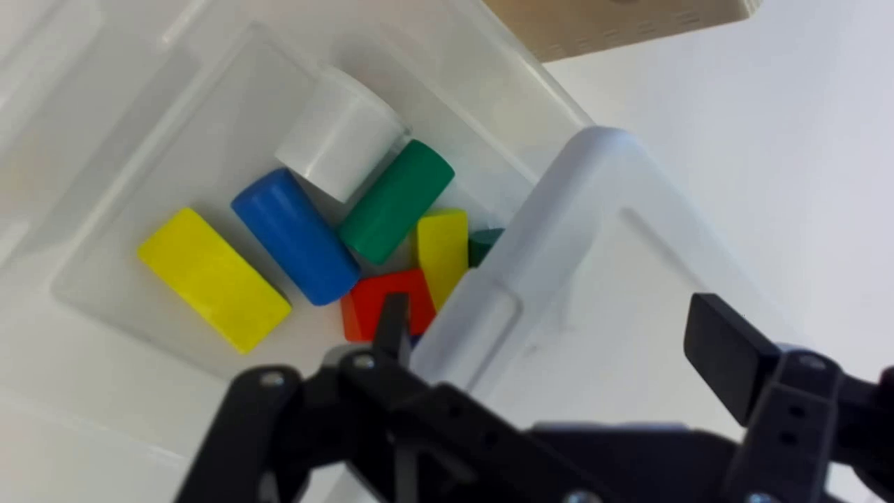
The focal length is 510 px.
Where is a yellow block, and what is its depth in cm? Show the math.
Pixel: (187, 253)
Opposite edges: (161, 228), (268, 333)
Size in pixels = sqrt((268 - 161)^2 + (333 - 228)^2) = 150 px
True size: about 6.4 cm
Distance from the camera = focal length * true size / size in pixels = 510 * 6.4 / 150 = 21.8 cm
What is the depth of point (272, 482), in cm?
8.8
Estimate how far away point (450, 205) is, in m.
0.285
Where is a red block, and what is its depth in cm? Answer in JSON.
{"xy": [364, 301], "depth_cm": 24.5}
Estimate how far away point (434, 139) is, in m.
0.274
